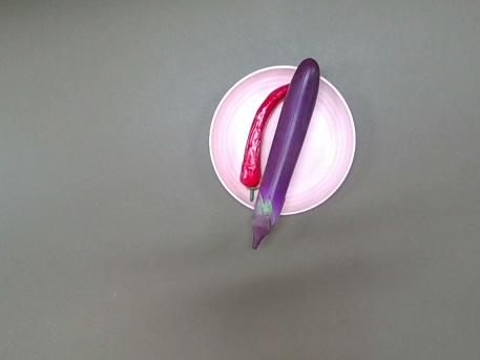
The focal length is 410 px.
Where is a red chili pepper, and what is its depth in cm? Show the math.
Pixel: (251, 172)
Endpoints: (246, 186), (274, 90)
Size in the image = √((274 − 246)² + (186 − 90)²) = 100 px
Actual size ≈ 13.2 cm
Depth = focal length × actual size ÷ size in the image = 410 × 13.2 ÷ 100 = 54.1 cm
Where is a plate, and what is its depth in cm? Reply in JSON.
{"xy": [329, 149], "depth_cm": 56.1}
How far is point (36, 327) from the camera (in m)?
0.66
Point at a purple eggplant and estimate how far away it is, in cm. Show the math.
Pixel: (303, 90)
Endpoints: (255, 248), (312, 59)
Size in the image = √((312 − 255)² + (248 − 59)²) = 197 px
Actual size ≈ 25.9 cm
Depth = focal length × actual size ÷ size in the image = 410 × 25.9 ÷ 197 = 53.9 cm
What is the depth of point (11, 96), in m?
0.58
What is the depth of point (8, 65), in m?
0.57
